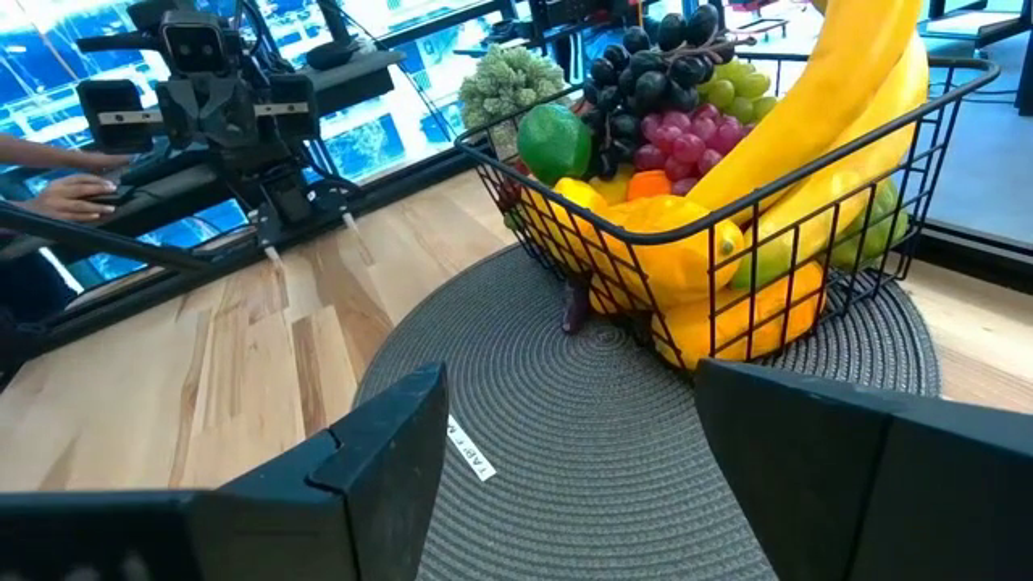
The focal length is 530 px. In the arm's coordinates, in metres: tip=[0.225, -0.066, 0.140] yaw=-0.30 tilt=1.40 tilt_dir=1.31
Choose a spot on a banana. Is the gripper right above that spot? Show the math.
Banana: at (869, 25)
Where the gripper would land: below the image
Gap right in the image ≈ 0.156 m
Gap up in the image ≈ 0.179 m
Image right, in the arm's axes = (cos(yaw), sin(yaw)) = (cos(-0.30), sin(-0.30)) = (0.955, -0.296)
Image up, in the arm's axes = (-sin(yaw), cos(yaw)) = (0.296, 0.955)
Move = gap right * image right + gap up * image up = 0.156 * (0.955, -0.296) + 0.179 * (0.296, 0.955) = (0.202, 0.125) m
New position = tip + move = (0.225, -0.066) + (0.202, 0.125) = (0.427, 0.059) m
Length of the move = sqrt(0.202^2 + 0.125^2) = 0.238 m
Lined up (within 0.02 m)? 0.238 >= 0.02, so no
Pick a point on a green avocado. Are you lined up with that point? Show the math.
Green avocado: at (554, 137)
Where the gripper would land: below the image
Gap right in the image ≈ 0.004 m
Gap up in the image ≈ 0.282 m
Image right, in the arm's axes = (cos(yaw), sin(yaw)) = (cos(-0.30), sin(-0.30)) = (0.955, -0.296)
Image up, in the arm's axes = (-sin(yaw), cos(yaw)) = (0.296, 0.955)
Move = gap right * image right + gap up * image up = 0.004 * (0.955, -0.296) + 0.282 * (0.296, 0.955) = (0.087, 0.268) m
New position = tip + move = (0.225, -0.066) + (0.087, 0.268) = (0.312, 0.202) m
Length of the move = sqrt(0.087^2 + 0.268^2) = 0.282 m
Lined up (within 0.02 m)? 0.282 >= 0.02, so no
